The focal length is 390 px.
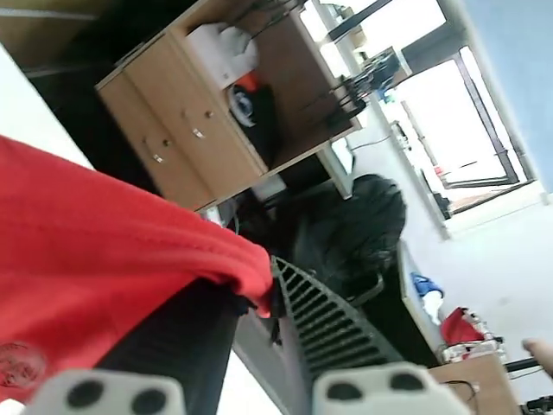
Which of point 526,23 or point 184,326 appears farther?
point 526,23

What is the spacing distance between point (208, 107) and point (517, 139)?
165.3 centimetres

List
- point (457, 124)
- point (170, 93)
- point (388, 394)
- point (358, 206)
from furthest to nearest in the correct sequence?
point (457, 124) > point (358, 206) > point (170, 93) > point (388, 394)

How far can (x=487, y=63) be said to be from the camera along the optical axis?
6.380ft

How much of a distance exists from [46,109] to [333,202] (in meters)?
1.46

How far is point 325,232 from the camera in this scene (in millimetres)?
1831

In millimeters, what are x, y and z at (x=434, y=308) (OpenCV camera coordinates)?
(746, 499, 1944)

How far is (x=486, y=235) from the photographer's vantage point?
2.30 m

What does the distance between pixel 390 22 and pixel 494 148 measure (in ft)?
2.92

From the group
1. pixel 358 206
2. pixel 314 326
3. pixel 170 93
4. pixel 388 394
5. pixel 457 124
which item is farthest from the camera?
pixel 457 124

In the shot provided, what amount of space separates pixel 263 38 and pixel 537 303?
7.175 ft

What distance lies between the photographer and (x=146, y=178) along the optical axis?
53.76 inches

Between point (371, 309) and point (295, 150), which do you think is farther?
point (371, 309)

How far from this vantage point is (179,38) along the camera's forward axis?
3.727 feet

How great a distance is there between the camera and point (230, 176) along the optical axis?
127.3 centimetres

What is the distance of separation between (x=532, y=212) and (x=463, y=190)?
381 millimetres

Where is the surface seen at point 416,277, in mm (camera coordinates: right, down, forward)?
(660, 351, 1955)

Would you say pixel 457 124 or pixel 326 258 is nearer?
pixel 326 258

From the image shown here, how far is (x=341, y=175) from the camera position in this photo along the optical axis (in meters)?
1.53

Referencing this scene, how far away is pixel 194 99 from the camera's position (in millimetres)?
1199

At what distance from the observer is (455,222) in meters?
2.33

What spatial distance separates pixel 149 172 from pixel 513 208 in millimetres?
1973

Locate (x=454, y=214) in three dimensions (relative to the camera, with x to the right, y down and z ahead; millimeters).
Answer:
(1014, 41, 2321)
